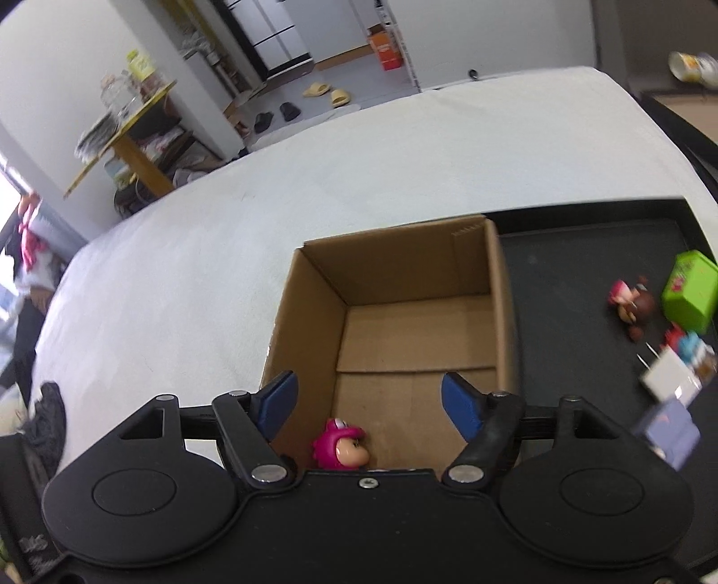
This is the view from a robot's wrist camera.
Prompt: the depth at the brown-haired figurine located at (631, 305)? A rough figure will do. Say it as you would aloud.
Response: Twenty-one centimetres

Prompt: The cardboard box located at (418, 287) — depth? A rough figure will do. Say it as you would aloud.
Response: Twenty-nine centimetres

Prompt: Depth of the spot at pixel (403, 210) minus depth of the spot at pixel (490, 344)? A rough figure will do. Say it as you would aloud.
Response: Fourteen centimetres

Prompt: Report the point-to-point distance between the black tray located at (566, 278) and the brown-haired figurine located at (631, 305). A rough figure will do. Say it as you would aloud.
Response: Seven centimetres

Prompt: I want to know how far the black tray located at (566, 278) is from the camera. A rough figure will do. Say it as you would aloud.
Response: Twenty-eight centimetres

